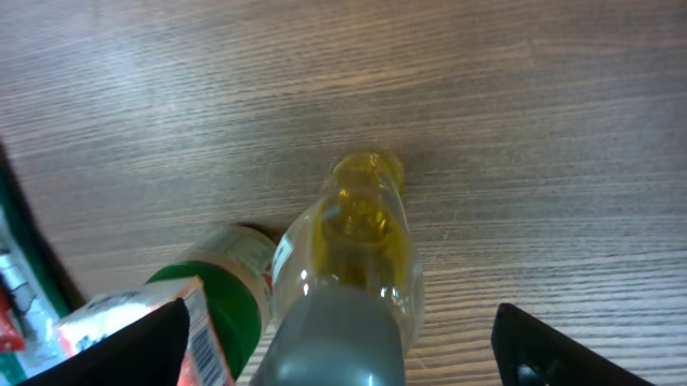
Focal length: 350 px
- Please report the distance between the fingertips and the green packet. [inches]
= 10.8
